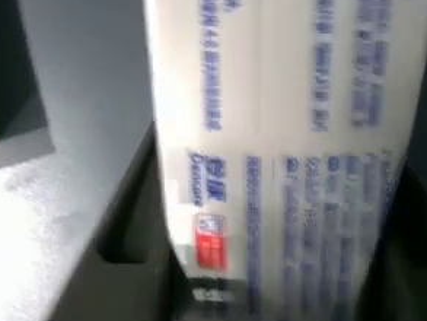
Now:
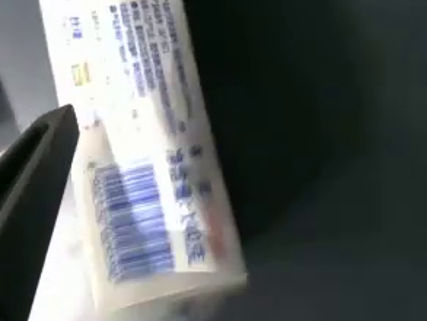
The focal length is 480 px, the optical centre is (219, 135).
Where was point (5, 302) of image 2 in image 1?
on the gripper
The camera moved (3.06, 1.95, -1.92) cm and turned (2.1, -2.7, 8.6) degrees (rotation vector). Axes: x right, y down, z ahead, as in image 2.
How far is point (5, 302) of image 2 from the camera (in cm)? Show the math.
Match in image 1: it moves with the camera, so can't triangulate
Depth by eye ~ 8.6 cm
